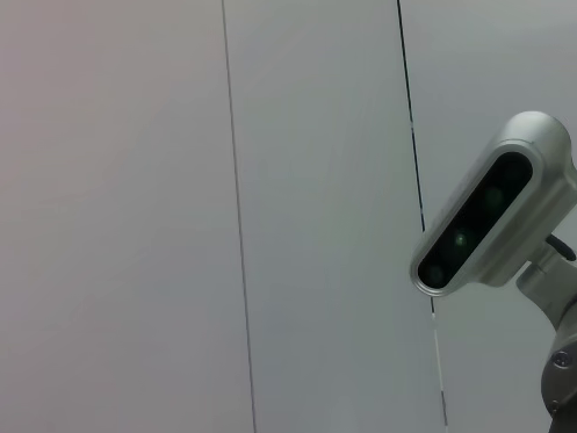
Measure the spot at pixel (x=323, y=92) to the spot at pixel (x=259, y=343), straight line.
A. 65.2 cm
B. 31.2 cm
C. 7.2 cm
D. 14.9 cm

B.

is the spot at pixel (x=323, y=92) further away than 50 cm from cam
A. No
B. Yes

B.

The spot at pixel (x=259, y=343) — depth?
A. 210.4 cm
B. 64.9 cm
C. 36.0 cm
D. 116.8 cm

B.

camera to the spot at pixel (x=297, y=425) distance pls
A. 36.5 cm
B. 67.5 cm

B.

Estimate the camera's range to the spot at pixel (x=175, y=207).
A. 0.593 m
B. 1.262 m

A.

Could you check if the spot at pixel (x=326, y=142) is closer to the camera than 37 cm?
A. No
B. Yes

A.

